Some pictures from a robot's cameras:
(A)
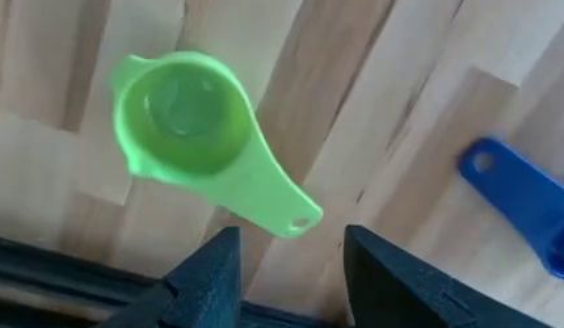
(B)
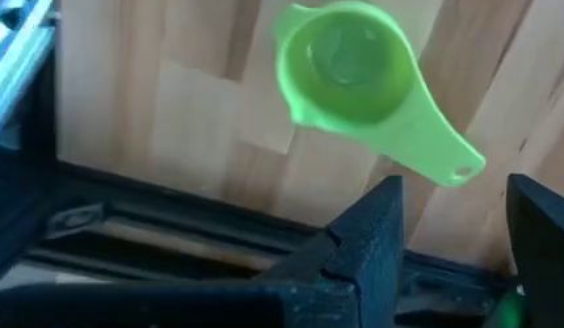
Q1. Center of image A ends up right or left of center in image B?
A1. Right

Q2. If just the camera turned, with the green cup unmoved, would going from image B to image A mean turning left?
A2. No

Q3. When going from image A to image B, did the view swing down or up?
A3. Down

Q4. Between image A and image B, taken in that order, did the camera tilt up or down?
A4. Down

